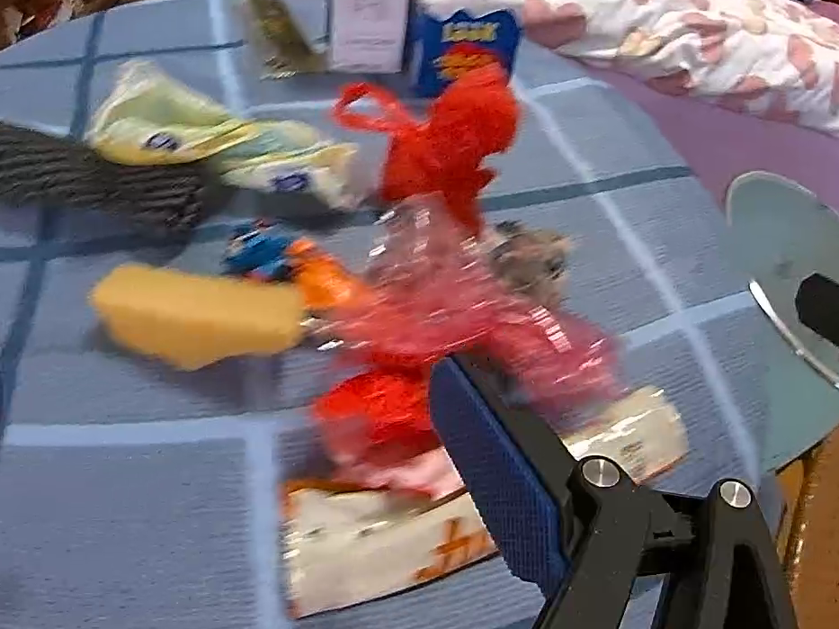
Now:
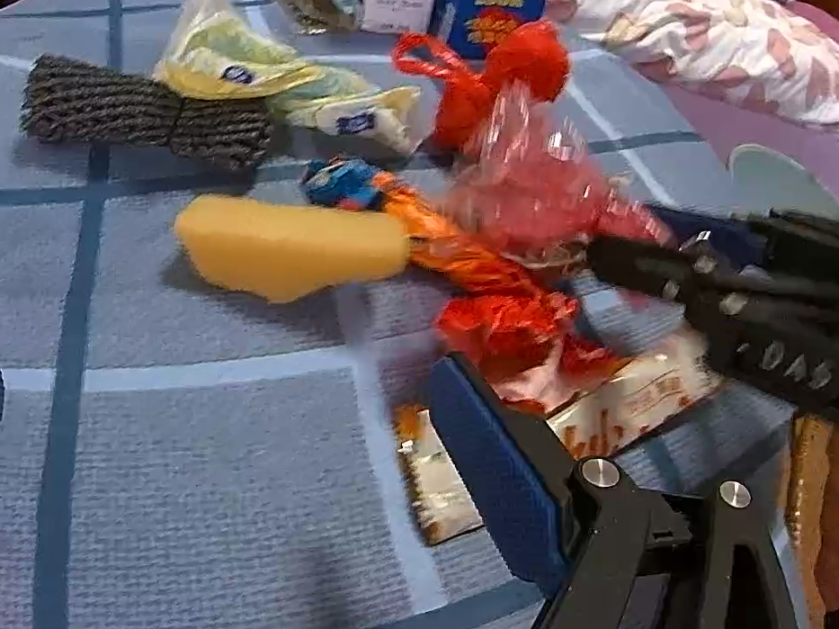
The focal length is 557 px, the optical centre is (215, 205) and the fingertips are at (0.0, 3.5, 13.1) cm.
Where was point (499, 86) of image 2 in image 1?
[438, 141]
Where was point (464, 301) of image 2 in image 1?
[355, 382]
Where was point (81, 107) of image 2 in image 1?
[24, 173]
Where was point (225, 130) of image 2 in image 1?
[156, 195]
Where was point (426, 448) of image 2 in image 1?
[302, 525]
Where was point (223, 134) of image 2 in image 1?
[154, 199]
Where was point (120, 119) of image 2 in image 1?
[59, 185]
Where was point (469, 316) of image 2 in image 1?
[354, 400]
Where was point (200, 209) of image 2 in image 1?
[118, 277]
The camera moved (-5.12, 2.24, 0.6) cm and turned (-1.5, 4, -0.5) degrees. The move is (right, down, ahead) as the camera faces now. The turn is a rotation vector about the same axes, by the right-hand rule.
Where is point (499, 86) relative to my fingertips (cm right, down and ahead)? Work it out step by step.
Same point in image 1: (438, 141)
Lens distortion: too large to triangulate
Depth ~ 24.4 cm
Right of the camera ~ 14.0 cm
Down from the camera ~ -5.8 cm
From the fingertips = (right, down, depth) - fingertips = (14.0, -5.8, 24.4) - (0.0, 3.5, 13.1) = (14.0, -9.3, 11.3) cm
Is that point where the fingertips would close? no
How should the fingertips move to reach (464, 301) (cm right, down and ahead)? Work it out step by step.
Same point in image 1: (355, 382)
Lens distortion: too large to triangulate
Depth ~ 16.5 cm
Right of the camera ~ 8.1 cm
Down from the camera ~ 3.1 cm
From the fingertips = (right, down, depth) - fingertips = (8.1, 3.1, 16.5) - (0.0, 3.5, 13.1) = (8.1, -0.4, 3.4) cm
Is that point where the fingertips would close? no
